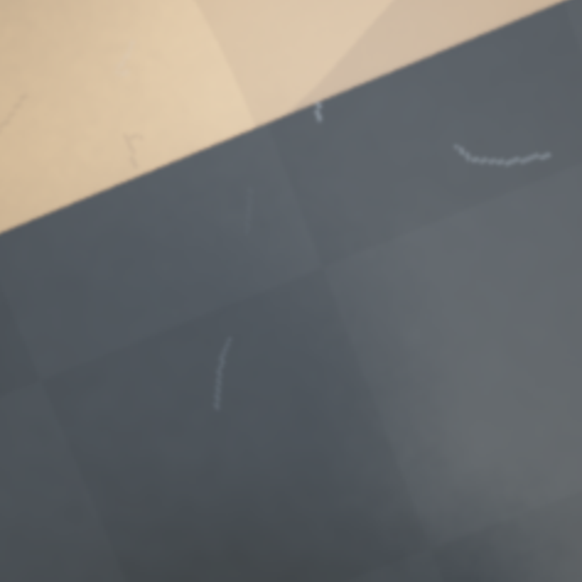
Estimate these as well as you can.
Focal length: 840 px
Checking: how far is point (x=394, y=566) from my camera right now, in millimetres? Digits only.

114

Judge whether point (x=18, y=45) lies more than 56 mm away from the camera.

Yes

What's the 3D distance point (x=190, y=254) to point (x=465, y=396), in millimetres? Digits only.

43

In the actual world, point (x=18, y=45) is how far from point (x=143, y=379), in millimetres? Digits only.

47

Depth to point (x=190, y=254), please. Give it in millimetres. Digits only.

118

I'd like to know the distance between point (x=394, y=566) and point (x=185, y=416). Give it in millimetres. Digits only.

36

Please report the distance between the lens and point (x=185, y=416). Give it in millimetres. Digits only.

116

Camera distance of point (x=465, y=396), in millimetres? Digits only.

115

